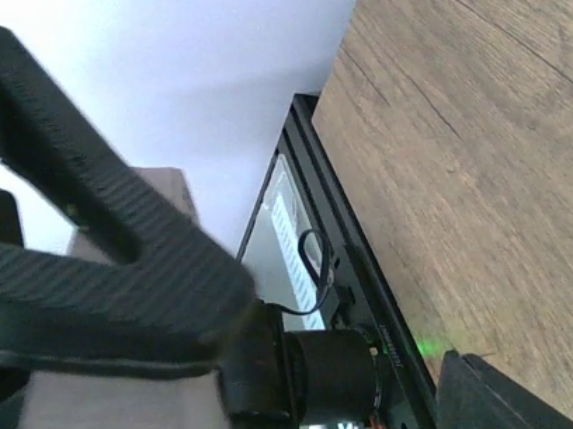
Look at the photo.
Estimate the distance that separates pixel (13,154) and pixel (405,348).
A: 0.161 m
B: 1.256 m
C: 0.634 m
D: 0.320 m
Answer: D
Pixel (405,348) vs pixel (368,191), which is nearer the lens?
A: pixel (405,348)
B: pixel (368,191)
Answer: A
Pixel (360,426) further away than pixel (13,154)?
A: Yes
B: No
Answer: A
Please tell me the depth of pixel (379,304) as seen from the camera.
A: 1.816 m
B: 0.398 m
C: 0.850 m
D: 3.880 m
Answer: B
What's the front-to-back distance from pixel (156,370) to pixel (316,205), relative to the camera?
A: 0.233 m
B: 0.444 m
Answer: B
